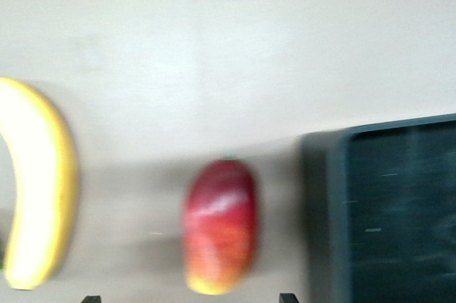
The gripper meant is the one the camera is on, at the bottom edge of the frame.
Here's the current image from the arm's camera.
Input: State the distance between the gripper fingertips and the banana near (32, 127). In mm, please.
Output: Roughly 182 mm
